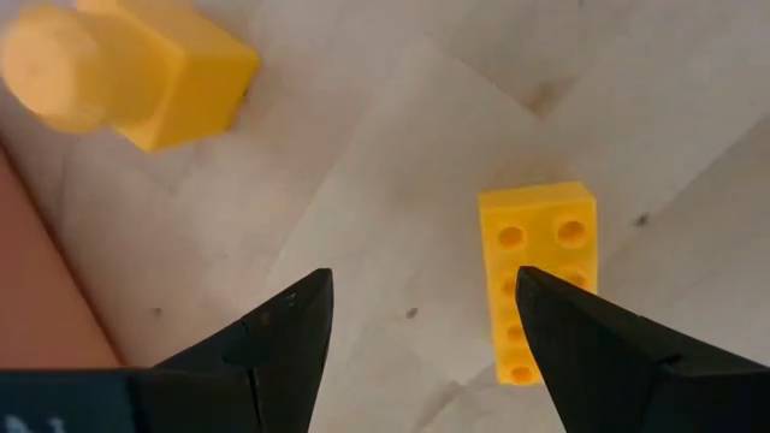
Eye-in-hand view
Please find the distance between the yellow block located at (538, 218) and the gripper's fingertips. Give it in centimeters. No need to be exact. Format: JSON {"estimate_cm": 4}
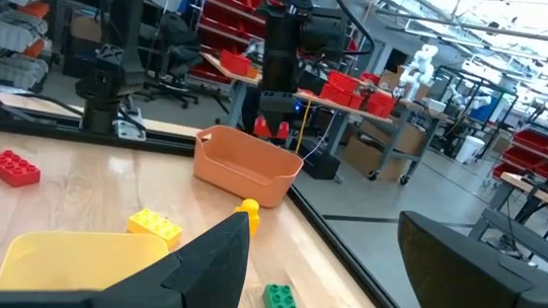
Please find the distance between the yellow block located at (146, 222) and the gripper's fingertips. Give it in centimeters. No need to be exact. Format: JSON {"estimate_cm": 37}
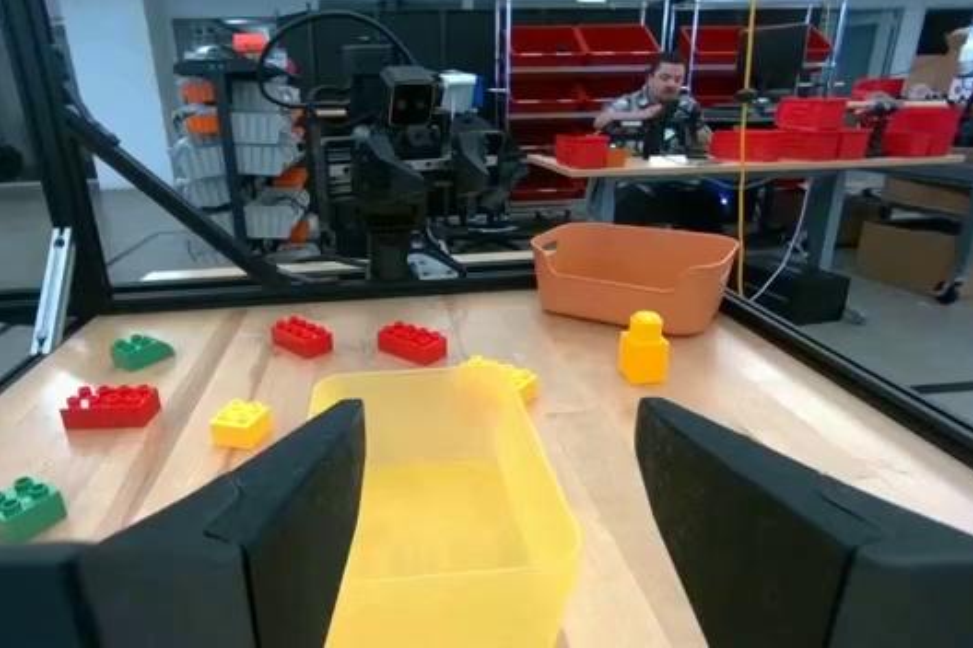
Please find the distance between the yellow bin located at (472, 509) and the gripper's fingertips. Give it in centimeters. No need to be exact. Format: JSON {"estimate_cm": 27}
